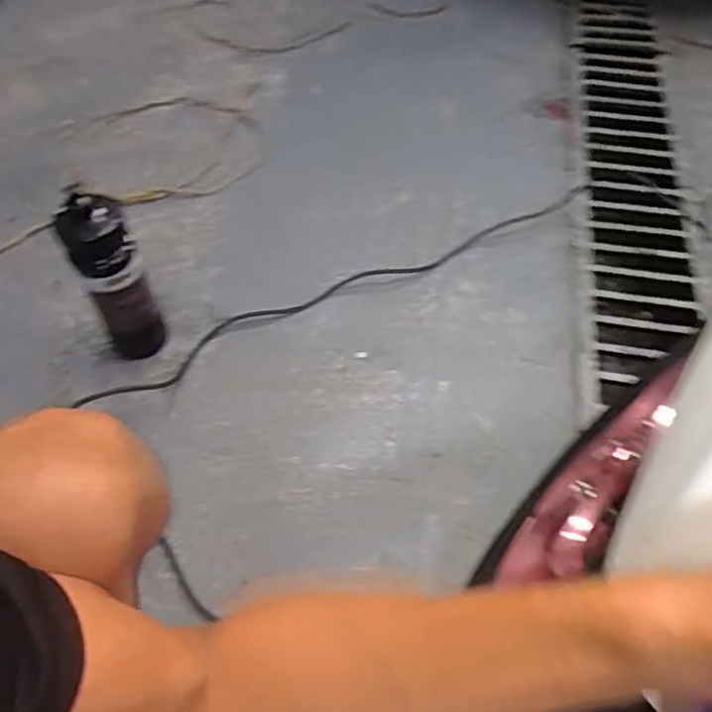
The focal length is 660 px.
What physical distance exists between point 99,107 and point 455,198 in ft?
2.266

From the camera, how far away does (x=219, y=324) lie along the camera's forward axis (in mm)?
949

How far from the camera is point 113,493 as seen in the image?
0.326 meters

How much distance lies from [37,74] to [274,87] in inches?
17.30

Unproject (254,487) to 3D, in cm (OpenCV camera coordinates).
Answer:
(-12.6, 16.3, 81.9)

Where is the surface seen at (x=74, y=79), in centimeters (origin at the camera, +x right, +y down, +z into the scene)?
(-52.7, -51.8, 123.4)

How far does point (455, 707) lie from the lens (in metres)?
0.291

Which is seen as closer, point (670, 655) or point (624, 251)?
point (670, 655)

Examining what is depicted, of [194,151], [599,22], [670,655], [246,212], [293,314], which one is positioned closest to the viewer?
[670,655]

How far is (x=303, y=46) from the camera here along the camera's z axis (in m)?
1.355

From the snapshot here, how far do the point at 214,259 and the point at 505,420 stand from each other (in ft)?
1.659

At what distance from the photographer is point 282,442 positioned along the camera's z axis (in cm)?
85.9

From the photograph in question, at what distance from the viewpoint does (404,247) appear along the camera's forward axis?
3.472ft

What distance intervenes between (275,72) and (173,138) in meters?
0.257

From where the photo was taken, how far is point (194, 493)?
2.650 ft

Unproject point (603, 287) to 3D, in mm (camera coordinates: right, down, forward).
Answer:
(384, -107, 1021)

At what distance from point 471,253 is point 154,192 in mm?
532

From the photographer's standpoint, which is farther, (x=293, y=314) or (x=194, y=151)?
(x=194, y=151)

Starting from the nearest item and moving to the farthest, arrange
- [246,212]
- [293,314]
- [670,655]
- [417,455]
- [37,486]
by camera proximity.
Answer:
[670,655] → [37,486] → [417,455] → [293,314] → [246,212]

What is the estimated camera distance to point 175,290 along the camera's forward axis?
0.993 meters

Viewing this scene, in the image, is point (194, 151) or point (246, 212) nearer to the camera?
point (246, 212)

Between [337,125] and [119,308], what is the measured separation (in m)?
0.618

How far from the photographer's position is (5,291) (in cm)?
98.1
